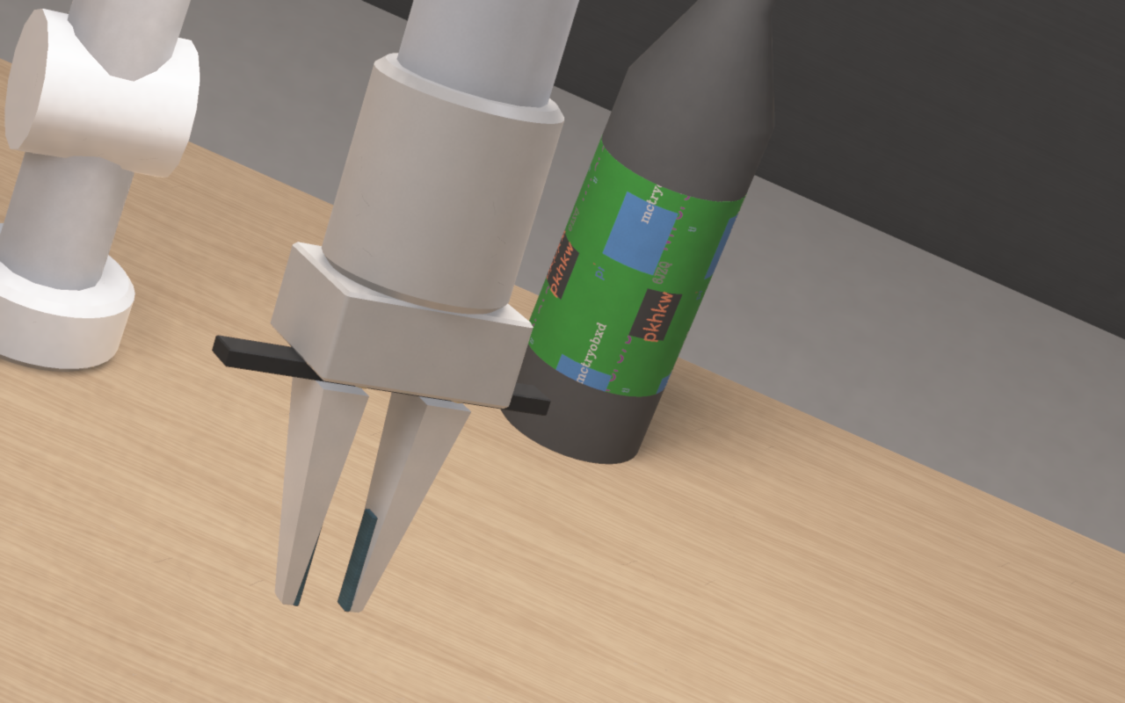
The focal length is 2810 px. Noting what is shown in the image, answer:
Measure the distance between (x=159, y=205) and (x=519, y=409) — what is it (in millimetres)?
598

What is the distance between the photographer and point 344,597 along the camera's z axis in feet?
3.059

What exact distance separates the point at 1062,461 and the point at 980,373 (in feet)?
0.699

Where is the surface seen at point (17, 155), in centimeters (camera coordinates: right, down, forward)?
(-28.6, -10.3, 147.5)

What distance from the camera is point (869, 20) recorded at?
3888 mm

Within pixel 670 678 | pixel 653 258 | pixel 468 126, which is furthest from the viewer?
pixel 653 258

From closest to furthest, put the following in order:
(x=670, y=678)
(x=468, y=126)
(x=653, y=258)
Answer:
(x=468, y=126)
(x=670, y=678)
(x=653, y=258)

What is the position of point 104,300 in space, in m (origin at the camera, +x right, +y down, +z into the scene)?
(-0.209, -0.023, 1.283)

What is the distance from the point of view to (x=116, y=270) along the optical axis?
1.315 metres

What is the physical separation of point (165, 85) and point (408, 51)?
0.391m

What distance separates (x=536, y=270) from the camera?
3412 mm

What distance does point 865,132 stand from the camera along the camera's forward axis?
3.941 m

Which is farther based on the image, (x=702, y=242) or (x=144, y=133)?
(x=702, y=242)

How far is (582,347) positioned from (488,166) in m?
0.509

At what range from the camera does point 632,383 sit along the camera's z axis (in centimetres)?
137.8

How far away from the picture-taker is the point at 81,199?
49.48 inches

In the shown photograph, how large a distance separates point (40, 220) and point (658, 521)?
33.1 cm

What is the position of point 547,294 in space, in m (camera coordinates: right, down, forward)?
(-0.007, -0.028, 1.382)

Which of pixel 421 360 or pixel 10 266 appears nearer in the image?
pixel 421 360

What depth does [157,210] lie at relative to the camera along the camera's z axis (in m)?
1.477

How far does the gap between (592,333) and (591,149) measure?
250.7cm

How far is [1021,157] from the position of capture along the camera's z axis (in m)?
3.896
